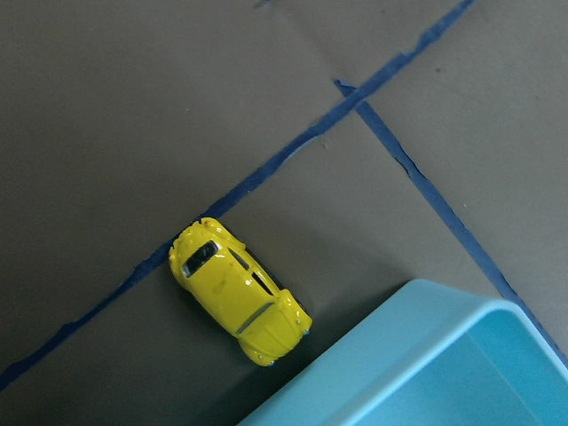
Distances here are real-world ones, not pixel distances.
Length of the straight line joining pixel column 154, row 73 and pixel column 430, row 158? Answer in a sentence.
I get 20.0 cm.
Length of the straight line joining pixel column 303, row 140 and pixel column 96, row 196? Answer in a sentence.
I get 14.8 cm.
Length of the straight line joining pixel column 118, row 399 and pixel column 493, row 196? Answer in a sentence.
I get 30.2 cm.
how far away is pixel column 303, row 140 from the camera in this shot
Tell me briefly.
About 28.6 cm.
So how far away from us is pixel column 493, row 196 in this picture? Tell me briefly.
Roughly 29.4 cm from the viewpoint.
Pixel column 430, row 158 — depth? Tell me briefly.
Depth: 29.0 cm.
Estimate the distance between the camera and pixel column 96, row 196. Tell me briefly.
Depth: 28.0 cm.
